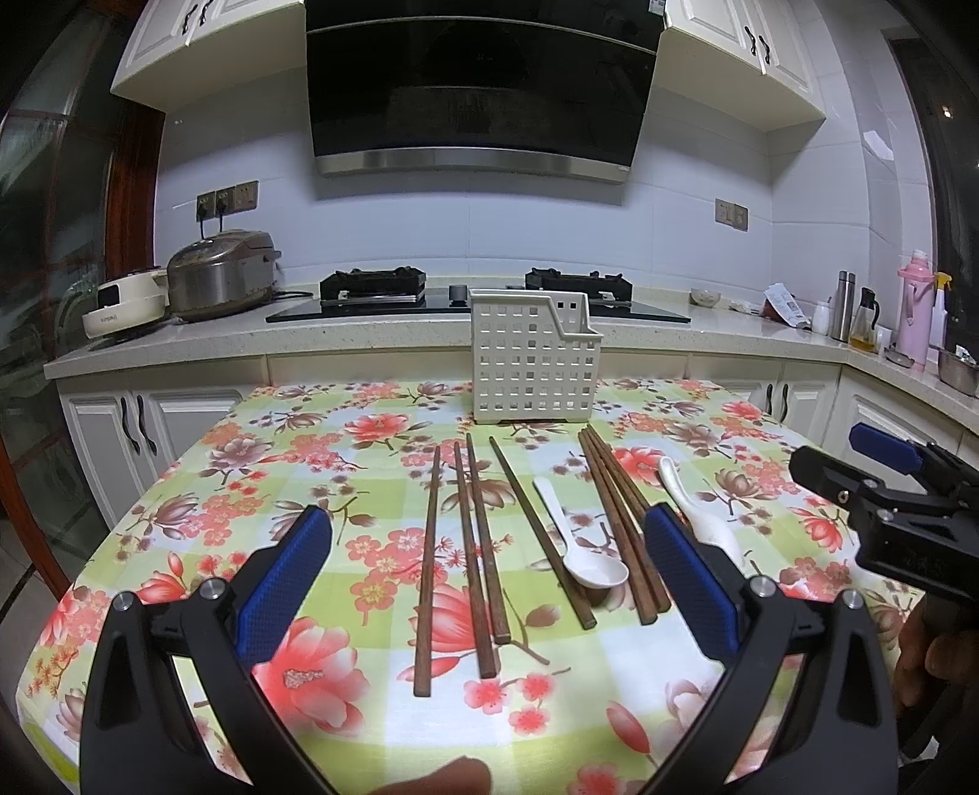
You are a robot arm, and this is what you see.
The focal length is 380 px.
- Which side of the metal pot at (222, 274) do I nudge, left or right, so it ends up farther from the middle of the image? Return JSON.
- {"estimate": "right"}
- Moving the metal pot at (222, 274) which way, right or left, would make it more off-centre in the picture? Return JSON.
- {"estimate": "left"}
